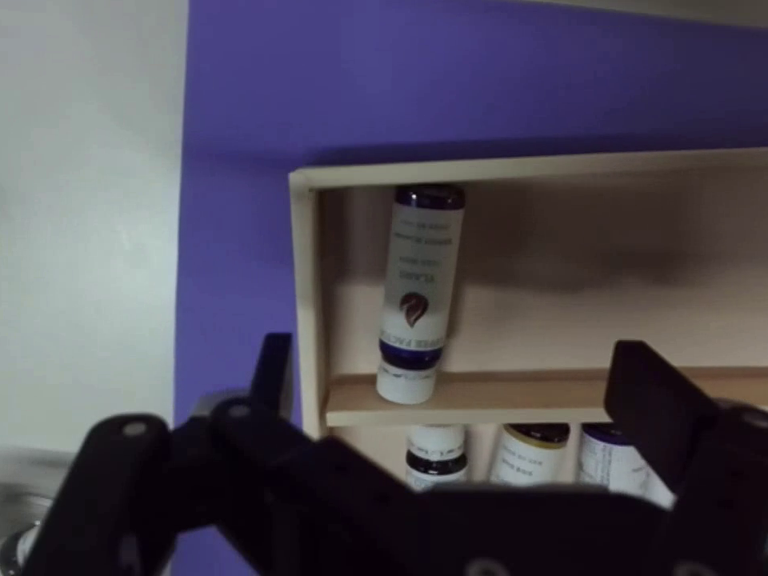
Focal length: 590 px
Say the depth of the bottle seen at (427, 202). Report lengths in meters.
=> 0.191
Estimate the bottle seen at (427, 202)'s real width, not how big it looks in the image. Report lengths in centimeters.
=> 2.3
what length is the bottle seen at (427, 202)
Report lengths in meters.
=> 0.080
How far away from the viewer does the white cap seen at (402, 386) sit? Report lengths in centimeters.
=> 21.2
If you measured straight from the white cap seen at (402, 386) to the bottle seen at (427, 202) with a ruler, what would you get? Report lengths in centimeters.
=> 6.7
